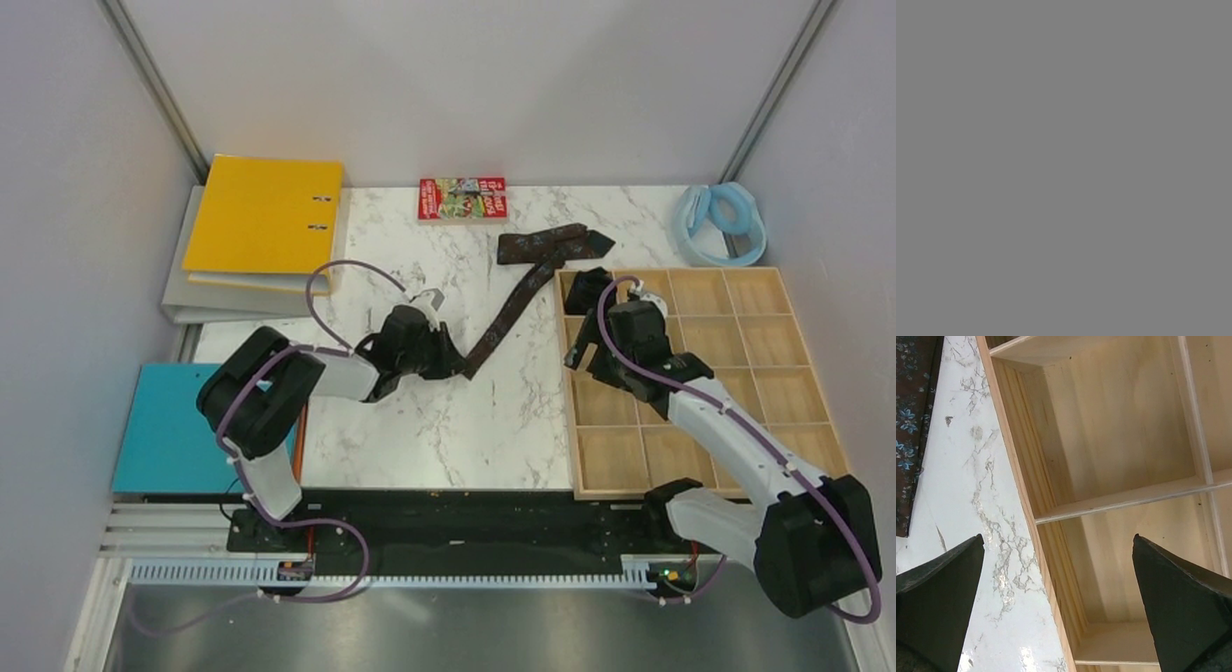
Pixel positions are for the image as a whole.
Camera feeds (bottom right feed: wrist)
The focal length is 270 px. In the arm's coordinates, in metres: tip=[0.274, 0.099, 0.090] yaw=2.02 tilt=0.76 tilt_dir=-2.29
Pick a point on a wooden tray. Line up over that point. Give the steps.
Wooden tray: at (1027, 497)
Spot straight below the gripper: (1090, 514)
Gap right in the image ≈ -0.032 m
Gap up in the image ≈ 0.020 m
Image right, in the arm's axes = (cos(yaw), sin(yaw)) = (cos(2.02), sin(2.02)) = (-0.434, 0.901)
Image up, in the arm's axes = (-sin(yaw), cos(yaw)) = (-0.901, -0.434)
Move = gap right × image right + gap up × image up = -0.032 × (-0.434, 0.901) + 0.020 × (-0.901, -0.434) = (-0.004, -0.038) m
Goal = tip + move = (0.274, 0.099) + (-0.004, -0.038) = (0.270, 0.061) m
Length of the move = √((-0.004)² + (-0.038)²) = 0.038 m
Lined up to begin with (within 0.02 m)? 0.038 ≥ 0.02, so no
